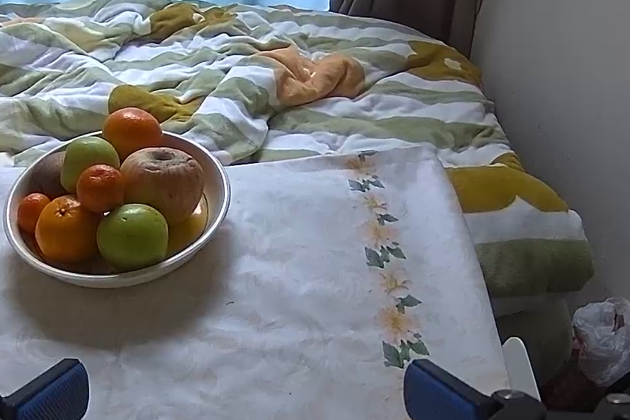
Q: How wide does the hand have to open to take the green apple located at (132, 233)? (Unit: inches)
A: 2.1 inches
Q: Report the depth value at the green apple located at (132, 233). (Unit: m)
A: 0.363 metres
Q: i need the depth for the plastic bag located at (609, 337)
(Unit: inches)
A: 26.3 inches
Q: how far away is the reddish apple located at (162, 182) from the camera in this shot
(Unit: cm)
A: 39.2 centimetres
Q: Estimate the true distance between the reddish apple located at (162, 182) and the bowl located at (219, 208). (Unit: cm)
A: 5.5 centimetres
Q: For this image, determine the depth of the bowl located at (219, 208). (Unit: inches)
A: 16.6 inches
